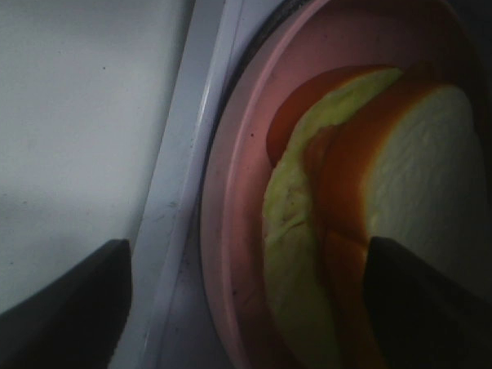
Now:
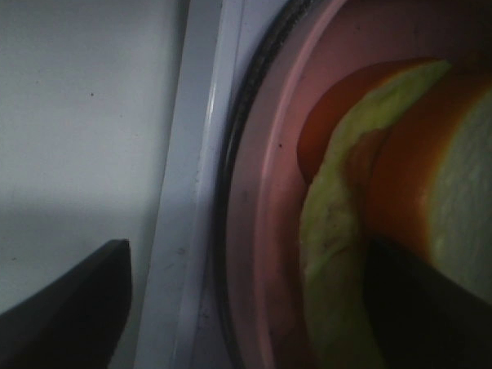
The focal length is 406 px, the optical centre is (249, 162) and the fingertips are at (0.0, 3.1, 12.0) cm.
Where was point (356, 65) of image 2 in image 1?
[322, 68]
